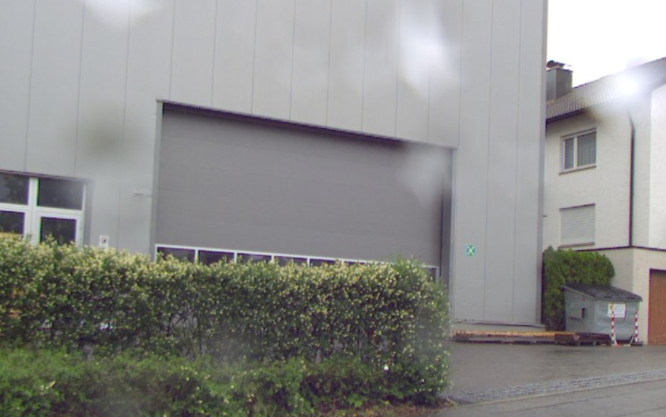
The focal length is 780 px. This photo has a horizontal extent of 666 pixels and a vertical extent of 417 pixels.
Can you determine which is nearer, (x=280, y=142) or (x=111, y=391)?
(x=111, y=391)

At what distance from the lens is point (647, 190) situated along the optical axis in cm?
2717

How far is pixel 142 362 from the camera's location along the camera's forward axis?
664 centimetres

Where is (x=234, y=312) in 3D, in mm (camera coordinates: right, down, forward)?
(-1019, 1021, 7957)

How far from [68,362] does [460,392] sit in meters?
5.07

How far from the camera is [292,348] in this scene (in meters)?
8.20

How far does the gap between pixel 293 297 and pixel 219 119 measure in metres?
11.2

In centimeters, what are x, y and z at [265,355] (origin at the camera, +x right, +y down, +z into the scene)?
(-71, 147, 808)

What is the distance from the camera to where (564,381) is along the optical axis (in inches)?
444

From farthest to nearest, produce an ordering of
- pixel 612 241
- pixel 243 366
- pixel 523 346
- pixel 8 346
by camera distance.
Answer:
pixel 612 241
pixel 523 346
pixel 243 366
pixel 8 346

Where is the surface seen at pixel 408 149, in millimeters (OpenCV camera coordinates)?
(2004, -1504, 21105)

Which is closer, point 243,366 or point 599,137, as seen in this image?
point 243,366

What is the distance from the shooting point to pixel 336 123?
773 inches

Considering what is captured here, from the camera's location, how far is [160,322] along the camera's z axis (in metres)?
8.00

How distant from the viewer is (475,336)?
19.7m

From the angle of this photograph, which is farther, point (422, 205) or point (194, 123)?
point (422, 205)

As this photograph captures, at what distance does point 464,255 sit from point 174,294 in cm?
1433

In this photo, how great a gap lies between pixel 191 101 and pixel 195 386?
1204cm

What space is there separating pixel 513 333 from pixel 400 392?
13675 millimetres

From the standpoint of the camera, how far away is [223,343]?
807 cm

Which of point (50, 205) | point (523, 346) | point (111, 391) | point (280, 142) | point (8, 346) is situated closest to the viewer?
point (111, 391)

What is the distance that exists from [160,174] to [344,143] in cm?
488

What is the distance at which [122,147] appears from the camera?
1716 centimetres
